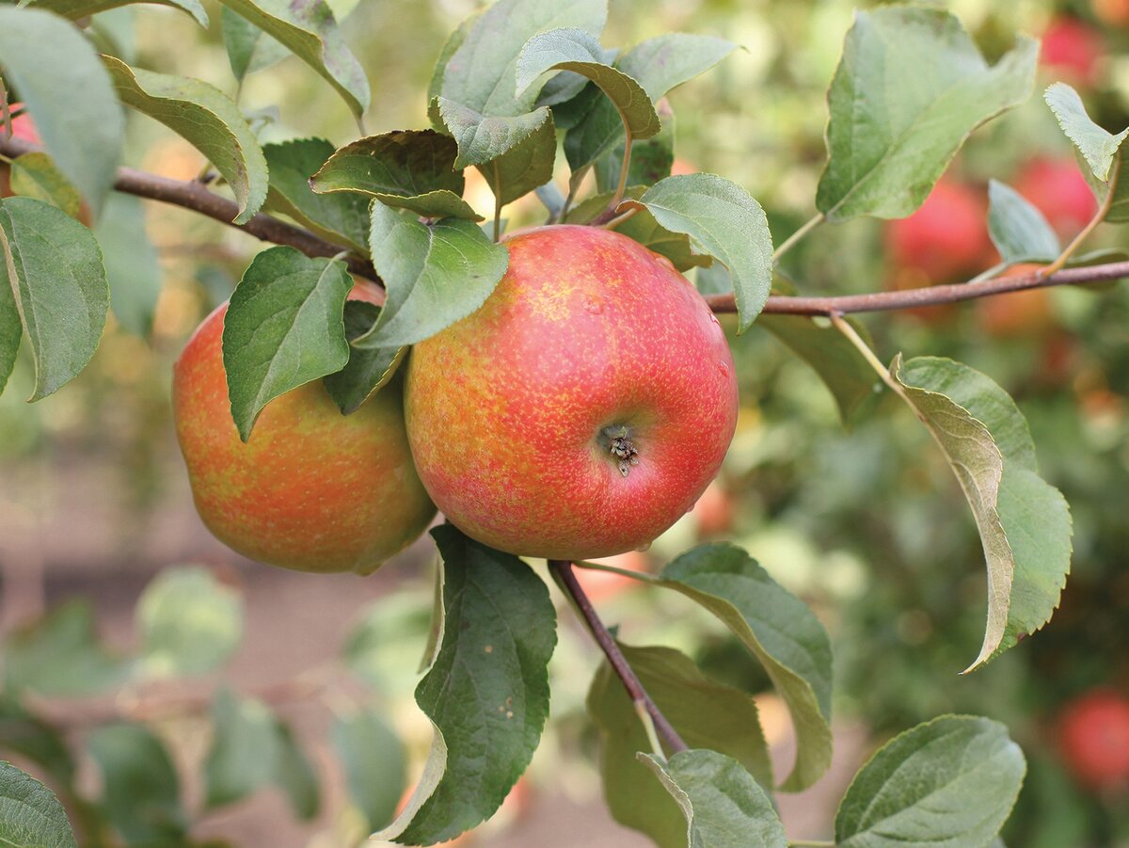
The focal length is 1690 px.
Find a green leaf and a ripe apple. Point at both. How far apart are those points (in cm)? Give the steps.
Green leaf: at (997, 492), depth: about 39.1 cm
Ripe apple: at (572, 400), depth: about 37.0 cm
Offset across the image: about 10.1 cm
Depth offset = 39.1 - 37.0 = 2.1 cm
Total distance = sqrt(offset across the image^2 + depth offset^2) = sqrt(10.1^2 + 2.1^2) = 10.3 cm
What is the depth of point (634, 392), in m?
0.376
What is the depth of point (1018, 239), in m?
0.484
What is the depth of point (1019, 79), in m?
0.440
